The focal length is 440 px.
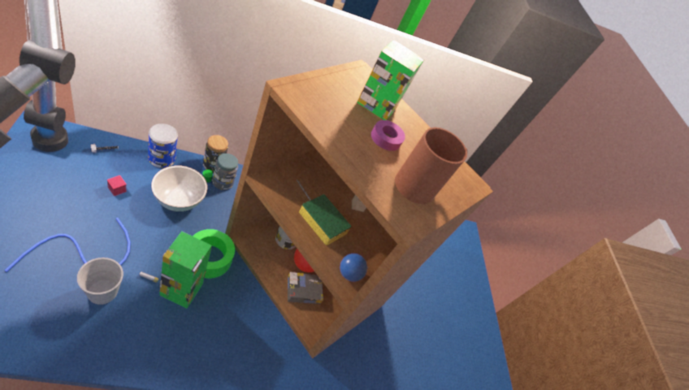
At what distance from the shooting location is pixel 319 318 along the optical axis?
3.717 feet

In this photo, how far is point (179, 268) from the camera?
926 mm

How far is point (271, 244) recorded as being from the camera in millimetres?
1219

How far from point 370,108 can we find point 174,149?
642mm

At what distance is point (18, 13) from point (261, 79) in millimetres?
1678

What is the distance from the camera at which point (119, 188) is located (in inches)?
45.45

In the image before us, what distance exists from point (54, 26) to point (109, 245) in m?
0.506

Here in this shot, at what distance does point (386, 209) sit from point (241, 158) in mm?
1179

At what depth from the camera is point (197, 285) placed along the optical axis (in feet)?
3.373

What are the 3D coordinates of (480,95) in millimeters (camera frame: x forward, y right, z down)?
(1533, 472, -345)

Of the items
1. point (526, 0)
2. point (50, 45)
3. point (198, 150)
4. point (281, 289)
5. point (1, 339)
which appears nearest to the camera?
point (50, 45)

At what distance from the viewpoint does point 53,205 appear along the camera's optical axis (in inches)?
42.94

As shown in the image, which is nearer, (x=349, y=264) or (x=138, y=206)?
(x=349, y=264)

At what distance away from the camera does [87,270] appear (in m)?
0.967

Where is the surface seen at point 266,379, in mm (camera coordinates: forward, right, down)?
(1016, -178, 423)

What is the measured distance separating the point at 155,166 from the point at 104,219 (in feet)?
0.705

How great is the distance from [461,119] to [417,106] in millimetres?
180

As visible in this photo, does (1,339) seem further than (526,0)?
No

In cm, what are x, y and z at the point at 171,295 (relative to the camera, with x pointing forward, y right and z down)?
(102.5, -40.1, 23.3)

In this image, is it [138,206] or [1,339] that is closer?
[1,339]

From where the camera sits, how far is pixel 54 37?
829 mm

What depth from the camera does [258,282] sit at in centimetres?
115.5

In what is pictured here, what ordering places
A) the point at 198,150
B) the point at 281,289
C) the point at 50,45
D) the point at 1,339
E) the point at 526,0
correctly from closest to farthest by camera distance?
1. the point at 50,45
2. the point at 1,339
3. the point at 281,289
4. the point at 526,0
5. the point at 198,150
